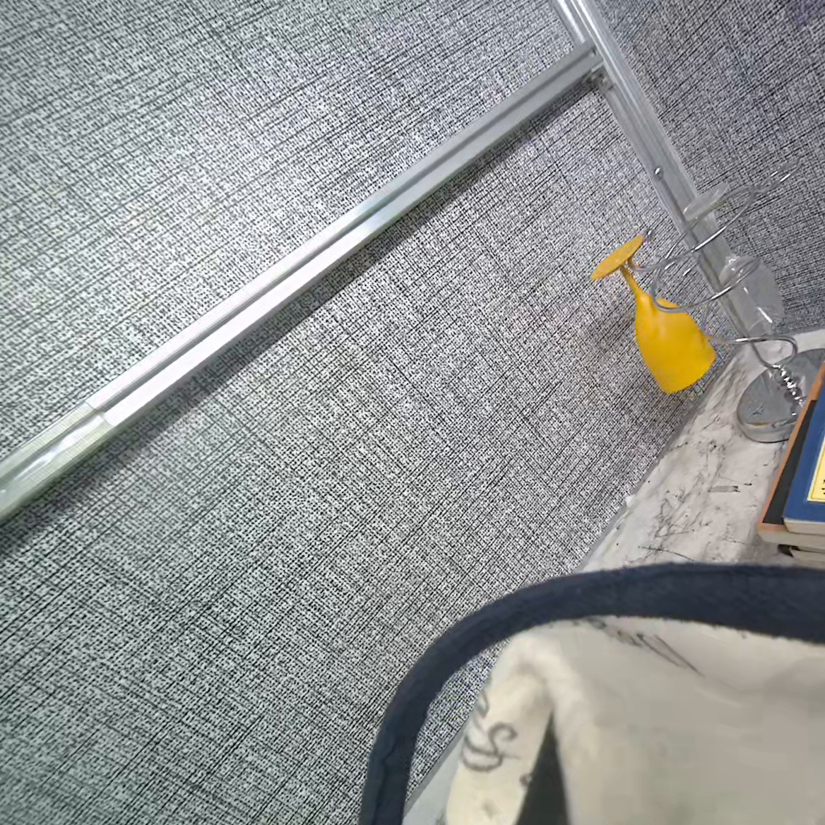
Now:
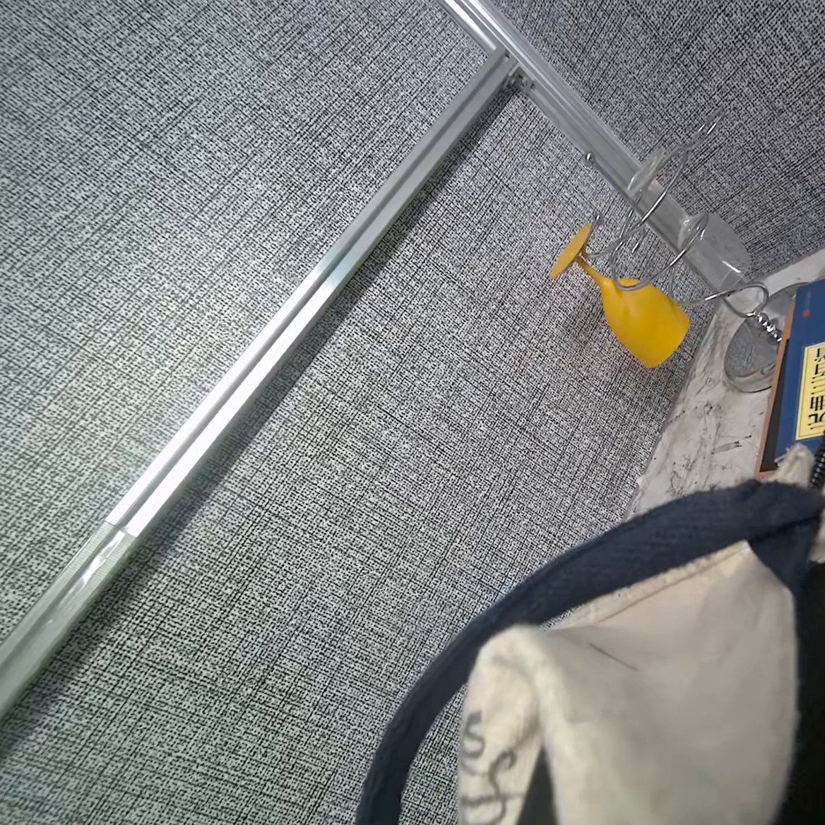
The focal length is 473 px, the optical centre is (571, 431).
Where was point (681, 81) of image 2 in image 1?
[756, 124]
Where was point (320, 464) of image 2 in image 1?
[318, 401]
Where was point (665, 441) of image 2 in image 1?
[661, 467]
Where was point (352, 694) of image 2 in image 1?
[296, 642]
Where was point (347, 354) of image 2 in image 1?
[371, 299]
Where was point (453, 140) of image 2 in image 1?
[523, 117]
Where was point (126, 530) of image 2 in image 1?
[104, 417]
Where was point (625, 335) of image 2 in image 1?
[649, 354]
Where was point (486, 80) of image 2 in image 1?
[568, 70]
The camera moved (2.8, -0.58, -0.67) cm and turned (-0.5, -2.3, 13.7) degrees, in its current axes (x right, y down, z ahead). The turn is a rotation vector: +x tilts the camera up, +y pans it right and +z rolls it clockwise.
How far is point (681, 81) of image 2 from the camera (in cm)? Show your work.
In image 1: (756, 124)
Lens distortion: small, but non-square pixels can throw off triangulation
Depth ~ 62.3 cm
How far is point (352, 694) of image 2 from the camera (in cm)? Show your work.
In image 1: (296, 642)
Lens distortion: small, but non-square pixels can throw off triangulation
Depth ~ 52.4 cm
